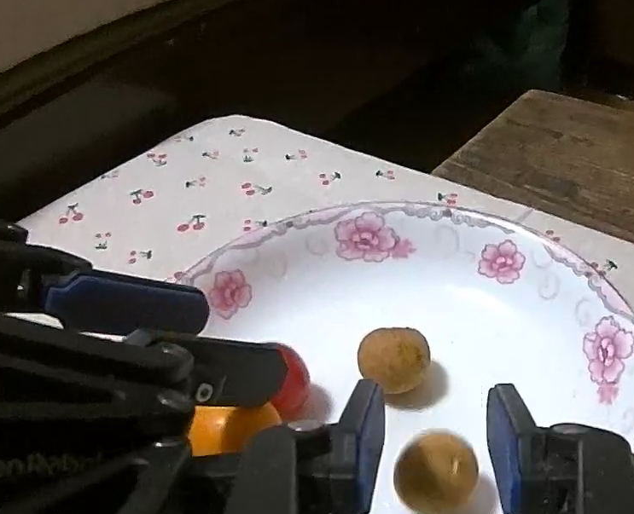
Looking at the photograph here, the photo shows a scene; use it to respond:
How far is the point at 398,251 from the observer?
269 mm

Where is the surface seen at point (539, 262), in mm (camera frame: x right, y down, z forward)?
(87, 2, 238)

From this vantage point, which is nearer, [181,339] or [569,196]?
[181,339]

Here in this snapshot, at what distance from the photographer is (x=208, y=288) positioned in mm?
253

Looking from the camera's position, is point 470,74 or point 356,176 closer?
point 356,176

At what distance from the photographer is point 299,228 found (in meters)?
0.271

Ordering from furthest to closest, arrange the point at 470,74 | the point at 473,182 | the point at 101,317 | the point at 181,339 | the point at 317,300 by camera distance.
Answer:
the point at 470,74 → the point at 473,182 → the point at 317,300 → the point at 101,317 → the point at 181,339

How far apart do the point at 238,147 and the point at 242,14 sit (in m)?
0.139

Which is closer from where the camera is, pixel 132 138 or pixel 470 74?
pixel 132 138

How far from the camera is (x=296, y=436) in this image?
0.343ft

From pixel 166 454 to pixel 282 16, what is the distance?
46.7 cm

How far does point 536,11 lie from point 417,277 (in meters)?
0.728

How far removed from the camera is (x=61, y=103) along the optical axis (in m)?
0.377

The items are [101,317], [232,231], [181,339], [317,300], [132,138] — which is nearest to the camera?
[181,339]

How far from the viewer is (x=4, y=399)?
9.8 cm

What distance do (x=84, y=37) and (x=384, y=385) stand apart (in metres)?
0.312

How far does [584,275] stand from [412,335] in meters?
0.069

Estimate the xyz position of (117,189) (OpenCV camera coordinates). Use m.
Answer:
(-0.122, -0.040, 0.370)

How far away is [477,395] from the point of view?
21.8cm

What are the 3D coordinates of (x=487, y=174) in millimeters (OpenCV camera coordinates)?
(101, -49, 365)

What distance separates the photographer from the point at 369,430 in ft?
0.394

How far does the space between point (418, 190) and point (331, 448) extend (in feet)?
0.792

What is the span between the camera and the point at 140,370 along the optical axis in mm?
128
